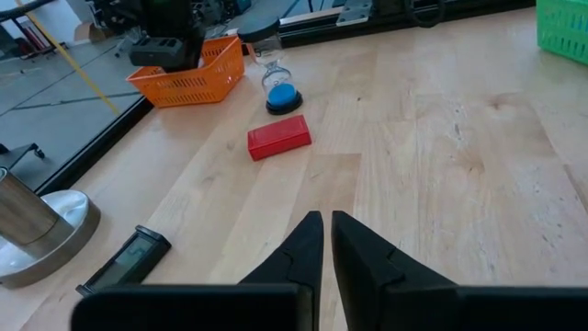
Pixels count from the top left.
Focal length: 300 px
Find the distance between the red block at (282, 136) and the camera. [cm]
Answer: About 29.1 cm
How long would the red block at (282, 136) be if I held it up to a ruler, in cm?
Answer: About 6.0 cm
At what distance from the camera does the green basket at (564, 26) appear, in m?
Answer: About 0.271 m
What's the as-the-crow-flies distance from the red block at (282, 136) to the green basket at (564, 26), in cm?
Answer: About 27.9 cm
